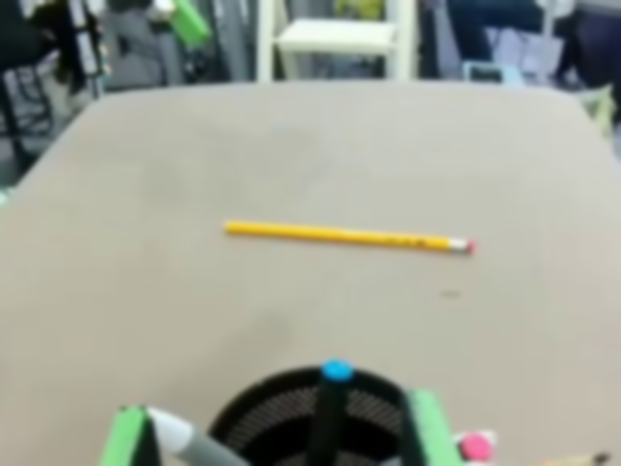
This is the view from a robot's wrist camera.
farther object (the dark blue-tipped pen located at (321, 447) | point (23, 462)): point (23, 462)
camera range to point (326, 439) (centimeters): 16.6
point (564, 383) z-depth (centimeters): 30.9
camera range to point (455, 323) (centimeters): 35.3
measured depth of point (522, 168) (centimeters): 50.2
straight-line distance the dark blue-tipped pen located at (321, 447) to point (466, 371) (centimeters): 17.9
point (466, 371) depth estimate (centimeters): 32.3
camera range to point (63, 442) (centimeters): 29.1
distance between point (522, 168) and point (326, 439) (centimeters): 40.4
